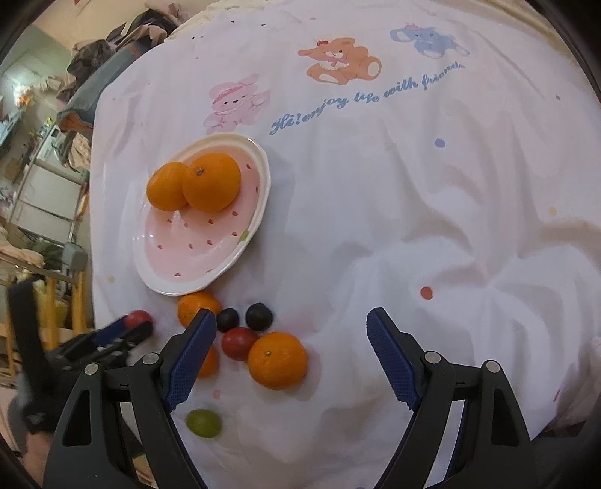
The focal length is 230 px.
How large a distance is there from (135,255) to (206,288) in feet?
0.38

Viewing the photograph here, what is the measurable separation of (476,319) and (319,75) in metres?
0.32

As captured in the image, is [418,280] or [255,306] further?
[255,306]

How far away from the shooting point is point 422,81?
18.4cm

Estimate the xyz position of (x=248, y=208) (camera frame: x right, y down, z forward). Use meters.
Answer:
(-0.043, -0.041, 0.226)

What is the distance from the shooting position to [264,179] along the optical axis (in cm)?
20.8

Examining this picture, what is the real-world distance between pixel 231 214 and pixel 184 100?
29.0 centimetres

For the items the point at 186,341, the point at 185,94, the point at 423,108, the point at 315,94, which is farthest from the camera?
the point at 185,94

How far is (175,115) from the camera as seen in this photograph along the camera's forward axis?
1.068 feet

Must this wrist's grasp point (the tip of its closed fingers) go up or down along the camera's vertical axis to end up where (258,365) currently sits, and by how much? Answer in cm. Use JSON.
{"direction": "down", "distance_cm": 4.3}

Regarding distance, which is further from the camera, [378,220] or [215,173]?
[215,173]

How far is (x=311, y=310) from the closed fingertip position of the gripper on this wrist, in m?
0.05

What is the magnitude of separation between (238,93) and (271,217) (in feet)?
0.77

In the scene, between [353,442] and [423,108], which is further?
[423,108]

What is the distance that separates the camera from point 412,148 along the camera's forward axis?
17.4cm

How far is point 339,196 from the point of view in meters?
0.19

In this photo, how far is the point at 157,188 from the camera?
0.731 feet

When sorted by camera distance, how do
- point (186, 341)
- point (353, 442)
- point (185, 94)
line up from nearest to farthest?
1. point (186, 341)
2. point (353, 442)
3. point (185, 94)

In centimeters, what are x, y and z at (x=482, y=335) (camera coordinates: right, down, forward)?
(13.6, 6.1, 11.5)

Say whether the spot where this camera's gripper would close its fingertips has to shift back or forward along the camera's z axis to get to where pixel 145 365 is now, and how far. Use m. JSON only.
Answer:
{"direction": "back", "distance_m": 0.063}

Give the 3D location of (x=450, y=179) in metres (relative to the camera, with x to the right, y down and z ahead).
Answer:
(0.133, -0.059, 0.155)

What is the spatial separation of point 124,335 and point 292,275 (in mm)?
167

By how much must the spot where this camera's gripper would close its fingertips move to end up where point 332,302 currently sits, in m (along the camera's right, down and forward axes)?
(0.030, 0.003, 0.041)

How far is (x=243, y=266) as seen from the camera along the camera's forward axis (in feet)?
0.69

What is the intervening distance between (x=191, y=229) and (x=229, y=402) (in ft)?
0.62

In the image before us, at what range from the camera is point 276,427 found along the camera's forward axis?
0.477ft

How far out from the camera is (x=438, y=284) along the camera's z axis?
140 millimetres
